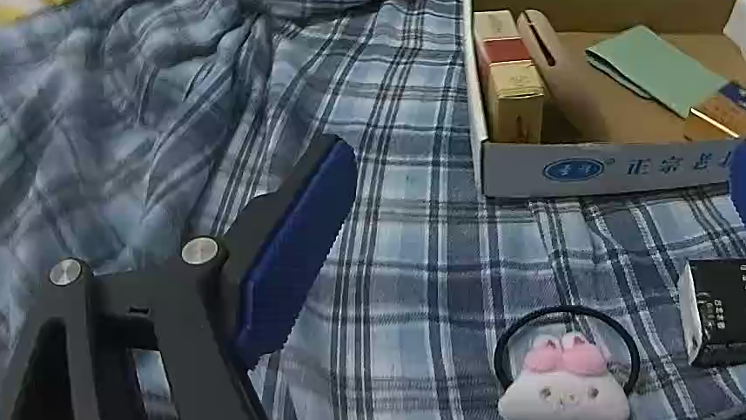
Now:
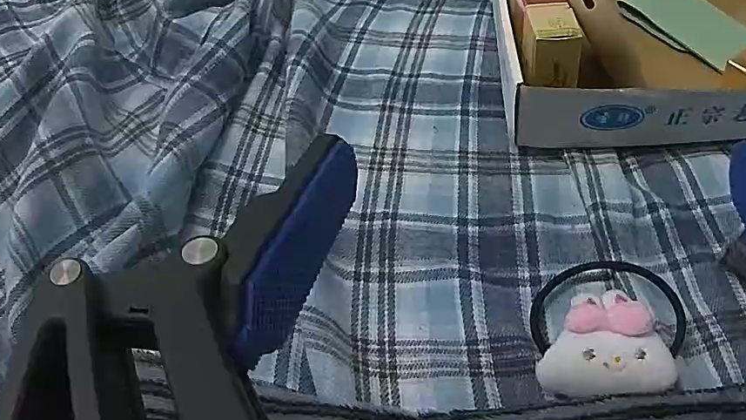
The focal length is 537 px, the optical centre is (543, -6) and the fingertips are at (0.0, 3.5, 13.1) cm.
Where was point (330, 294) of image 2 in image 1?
[310, 335]
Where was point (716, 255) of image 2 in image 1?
[674, 298]
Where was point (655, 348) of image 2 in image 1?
[608, 387]
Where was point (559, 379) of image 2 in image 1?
[519, 414]
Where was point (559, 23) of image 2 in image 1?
[521, 81]
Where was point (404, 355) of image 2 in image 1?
[378, 390]
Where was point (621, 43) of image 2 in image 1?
[585, 95]
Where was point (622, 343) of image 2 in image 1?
[577, 382]
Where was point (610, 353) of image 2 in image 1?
[565, 391]
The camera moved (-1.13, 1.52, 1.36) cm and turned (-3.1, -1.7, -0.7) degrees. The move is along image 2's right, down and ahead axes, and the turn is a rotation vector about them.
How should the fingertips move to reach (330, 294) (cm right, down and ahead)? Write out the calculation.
Match in image 1: (310, 335)
Lens distortion: too large to triangulate
Depth by eye ≈ 16.5 cm
Right of the camera ≈ -7.9 cm
Down from the camera ≈ 11.1 cm
Offset = (right, down, depth) − fingertips = (-7.9, 11.1, 16.5) − (0.0, 3.5, 13.1) = (-7.9, 7.6, 3.4) cm
Between the fingers? no
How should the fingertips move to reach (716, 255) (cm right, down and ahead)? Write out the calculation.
Match in image 1: (674, 298)
Lens distortion: too large to triangulate
Depth by eye ≈ 20.9 cm
Right of the camera ≈ 7.7 cm
Down from the camera ≈ 11.6 cm
Offset = (right, down, depth) − fingertips = (7.7, 11.6, 20.9) − (0.0, 3.5, 13.1) = (7.7, 8.1, 7.8) cm
Between the fingers? no
